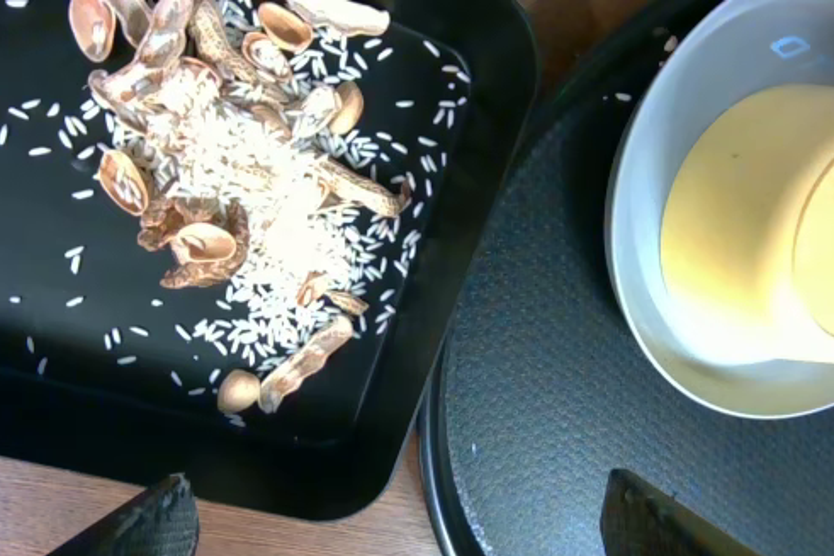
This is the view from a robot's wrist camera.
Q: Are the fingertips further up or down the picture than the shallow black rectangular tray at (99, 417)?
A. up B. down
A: B
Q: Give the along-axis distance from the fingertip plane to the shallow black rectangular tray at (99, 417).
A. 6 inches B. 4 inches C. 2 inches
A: B
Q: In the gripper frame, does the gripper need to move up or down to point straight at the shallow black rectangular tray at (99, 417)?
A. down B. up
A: A
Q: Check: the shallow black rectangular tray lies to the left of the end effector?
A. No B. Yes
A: B
